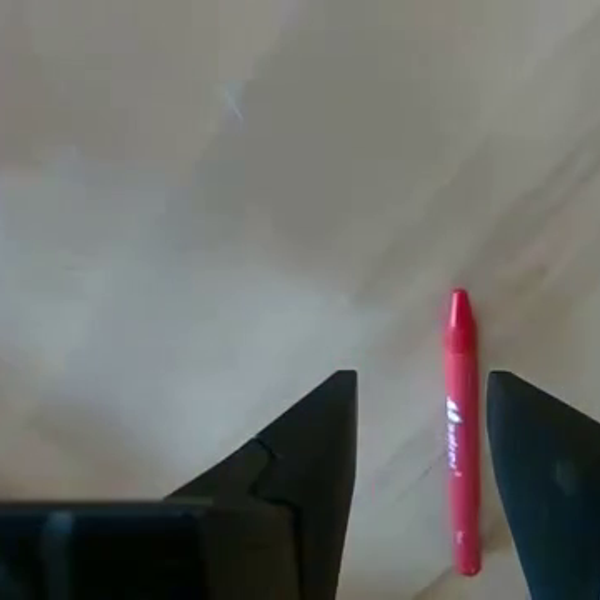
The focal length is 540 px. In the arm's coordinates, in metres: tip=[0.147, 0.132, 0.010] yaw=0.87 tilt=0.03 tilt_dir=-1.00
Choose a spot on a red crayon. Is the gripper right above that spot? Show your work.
Red crayon: pixel (460, 424)
Going straight down, the gripper lands at: (424, 342)
Offset right in the image ≈ 0.010 m
Offset up in the image ≈ -0.024 m
Image right, in the arm's axes = (cos(yaw), sin(yaw)) = (cos(0.87), sin(0.87)) = (0.645, 0.764)
Image up, in the arm's axes = (-sin(yaw), cos(yaw)) = (-0.764, 0.645)
Move = offset right · image right + offset up · image up = 0.010 · (0.645, 0.764) + (-0.024) · (-0.764, 0.645) = (0.025, -0.008) m
New position = tip + move = (0.147, 0.132) + (0.025, -0.008) = (0.172, 0.124) m
Length of the move = √(0.025² + (-0.008)²) = 0.026 m
Lined up (within 0.02 m)? 0.026 ≥ 0.02, so no
